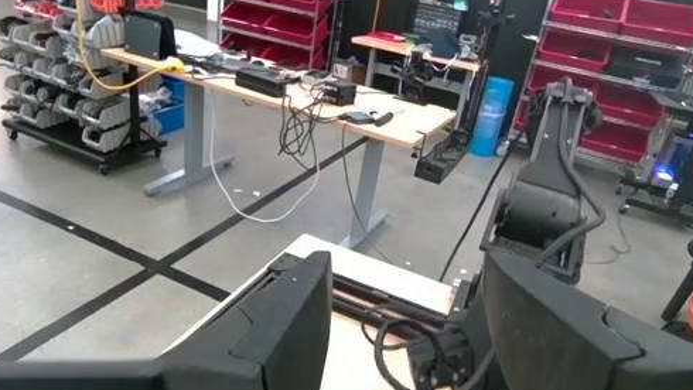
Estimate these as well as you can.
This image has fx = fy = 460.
nearer the camera, the spot at pixel (157,286) or the spot at pixel (388,257)	the spot at pixel (157,286)
depth of the spot at pixel (391,21)	4.98 m
distance from the spot at pixel (71,50) to the spot at pixel (388,257)	2.22 m
camera depth of the spot at pixel (647,317)	2.44 m
camera range to the spot at pixel (37,0)	2.90 m
